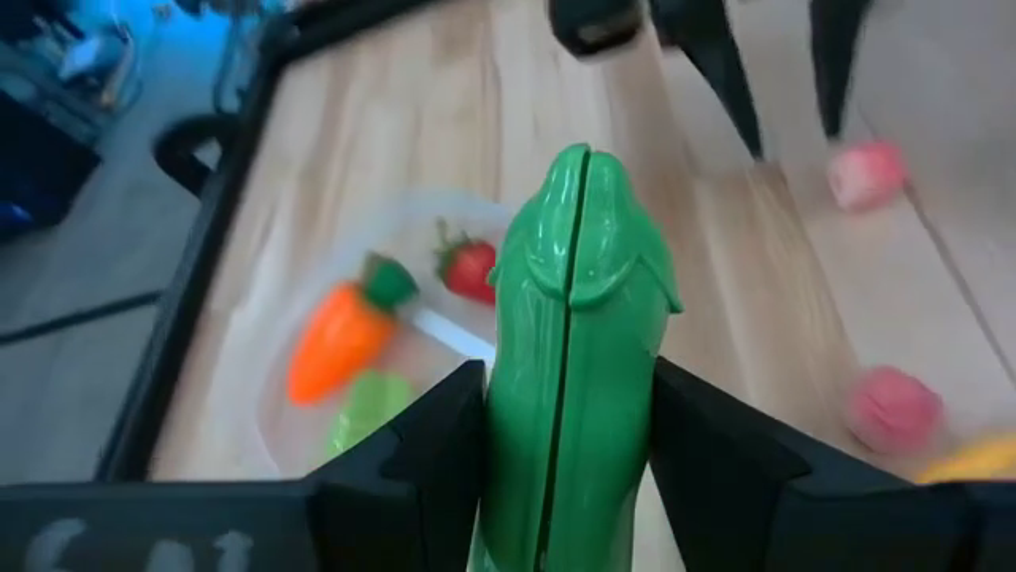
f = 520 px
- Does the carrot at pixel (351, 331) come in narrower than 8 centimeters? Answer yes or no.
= Yes
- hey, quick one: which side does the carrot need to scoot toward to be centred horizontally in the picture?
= right
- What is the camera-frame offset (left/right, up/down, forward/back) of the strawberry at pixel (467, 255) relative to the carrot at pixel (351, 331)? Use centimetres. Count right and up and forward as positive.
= (6.0, 3.9, -0.3)
